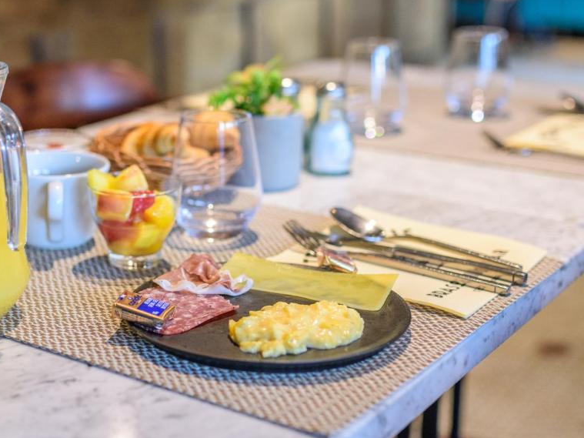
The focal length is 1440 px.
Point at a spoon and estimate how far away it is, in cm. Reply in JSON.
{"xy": [378, 235], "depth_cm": 131.2}
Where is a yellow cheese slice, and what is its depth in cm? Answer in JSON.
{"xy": [314, 282], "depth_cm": 117.1}
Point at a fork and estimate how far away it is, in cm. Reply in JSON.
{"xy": [398, 261], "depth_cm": 125.3}
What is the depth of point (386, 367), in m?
1.053
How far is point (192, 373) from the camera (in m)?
1.045
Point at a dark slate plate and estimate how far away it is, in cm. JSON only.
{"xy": [231, 357], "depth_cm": 104.1}
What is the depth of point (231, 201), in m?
1.343
